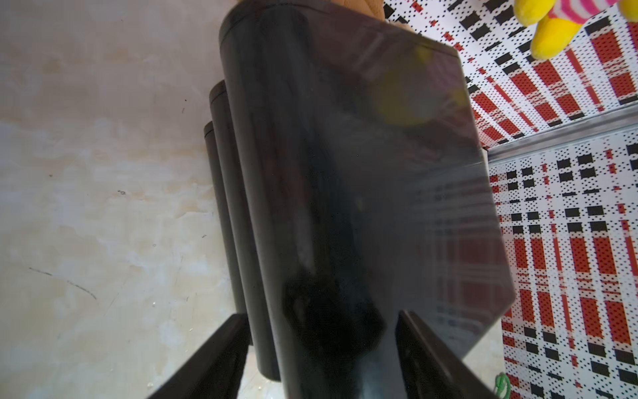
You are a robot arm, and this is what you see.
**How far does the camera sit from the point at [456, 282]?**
About 13.3 centimetres.

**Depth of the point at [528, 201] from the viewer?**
About 57.0 centimetres.

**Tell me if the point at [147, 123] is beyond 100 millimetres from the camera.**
Yes.

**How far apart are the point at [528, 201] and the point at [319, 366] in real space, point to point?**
About 71.7 centimetres.

